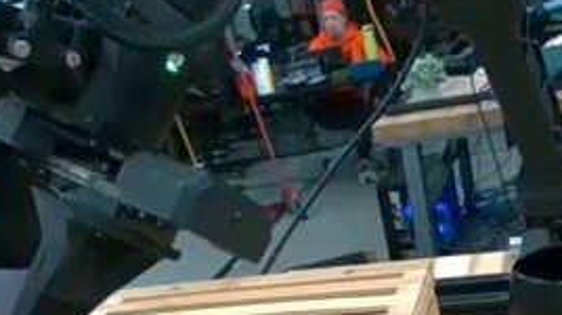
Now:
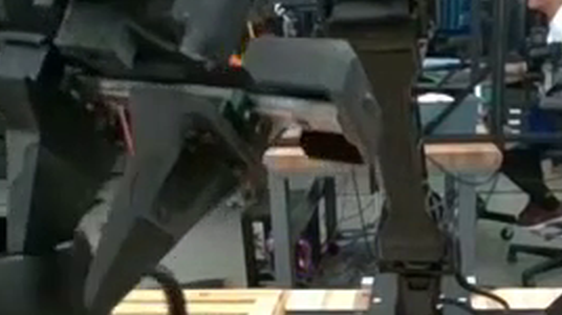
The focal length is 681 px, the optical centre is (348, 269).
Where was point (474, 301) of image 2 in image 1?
out of view
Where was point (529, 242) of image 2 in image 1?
out of view
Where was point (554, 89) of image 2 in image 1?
out of view
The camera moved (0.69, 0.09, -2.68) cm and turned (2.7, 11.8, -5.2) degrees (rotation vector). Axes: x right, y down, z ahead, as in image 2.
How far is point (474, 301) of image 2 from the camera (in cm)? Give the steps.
Match in image 1: out of view, so can't triangulate
Estimated depth: about 91.1 cm
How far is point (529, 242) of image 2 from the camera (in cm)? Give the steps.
Match in image 1: out of view, so can't triangulate
Estimated depth: about 372.5 cm
